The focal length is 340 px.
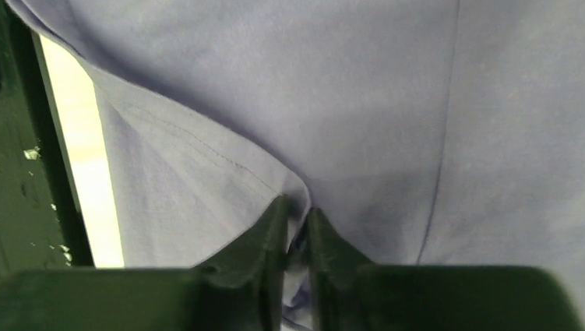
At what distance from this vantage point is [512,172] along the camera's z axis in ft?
0.456

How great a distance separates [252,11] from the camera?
14.9cm

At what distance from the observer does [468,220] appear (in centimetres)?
14.7

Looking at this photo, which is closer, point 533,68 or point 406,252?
point 533,68

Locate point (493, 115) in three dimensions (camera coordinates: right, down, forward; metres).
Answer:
(0.084, -0.021, 0.138)

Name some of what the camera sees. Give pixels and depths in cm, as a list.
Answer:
- lavender cloth (281, 80): 15.2 cm

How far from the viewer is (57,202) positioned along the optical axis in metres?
0.183

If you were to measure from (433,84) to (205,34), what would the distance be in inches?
4.05

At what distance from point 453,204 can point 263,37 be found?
0.369 ft

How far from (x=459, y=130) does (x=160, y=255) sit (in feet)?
0.521

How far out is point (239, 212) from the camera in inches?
6.44

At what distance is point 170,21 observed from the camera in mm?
154

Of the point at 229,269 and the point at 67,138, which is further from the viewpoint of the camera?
the point at 67,138

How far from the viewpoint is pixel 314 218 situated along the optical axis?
0.408 feet

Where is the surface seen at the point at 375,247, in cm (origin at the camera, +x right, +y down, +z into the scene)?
(3.9, 3.9, 15.7)

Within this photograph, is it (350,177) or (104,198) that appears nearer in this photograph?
(350,177)

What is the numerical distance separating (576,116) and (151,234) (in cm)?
20.1

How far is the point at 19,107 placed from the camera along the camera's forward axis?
0.176 m
